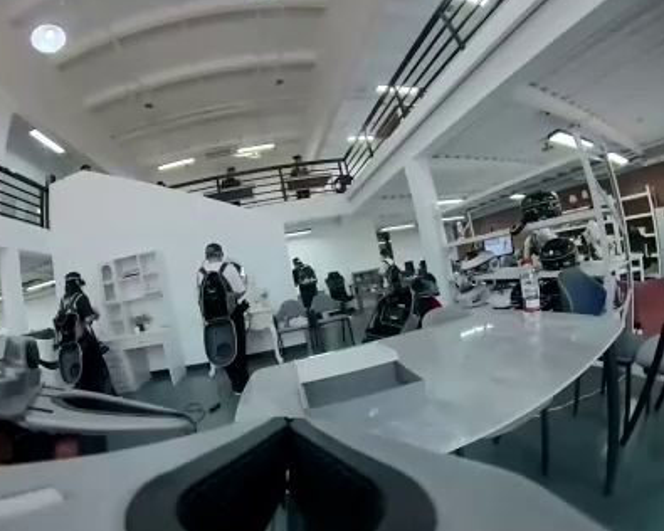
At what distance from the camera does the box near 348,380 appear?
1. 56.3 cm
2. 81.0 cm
1.
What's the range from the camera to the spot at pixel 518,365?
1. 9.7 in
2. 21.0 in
2.
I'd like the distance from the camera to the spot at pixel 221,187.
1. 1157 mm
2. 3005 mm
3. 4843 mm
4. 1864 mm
3.
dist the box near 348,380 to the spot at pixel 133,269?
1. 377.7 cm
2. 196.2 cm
1.
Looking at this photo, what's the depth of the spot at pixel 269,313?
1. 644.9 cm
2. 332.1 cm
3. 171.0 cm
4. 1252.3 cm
2.
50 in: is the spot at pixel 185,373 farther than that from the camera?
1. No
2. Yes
2.
